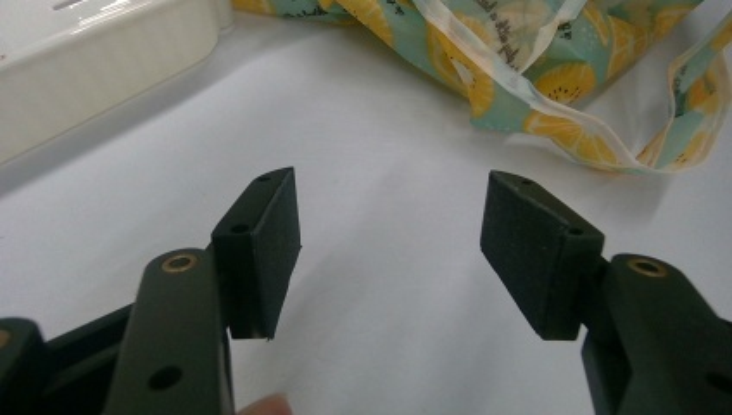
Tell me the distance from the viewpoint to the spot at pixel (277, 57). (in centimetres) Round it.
19 centimetres.
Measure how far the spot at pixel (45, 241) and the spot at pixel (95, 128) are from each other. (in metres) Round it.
0.05 metres.
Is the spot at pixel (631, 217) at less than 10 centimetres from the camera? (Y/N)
N.
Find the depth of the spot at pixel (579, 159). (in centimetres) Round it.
18 centimetres.
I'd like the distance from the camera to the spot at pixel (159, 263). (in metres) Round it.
0.07 metres.
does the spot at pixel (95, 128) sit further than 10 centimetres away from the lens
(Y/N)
Y.
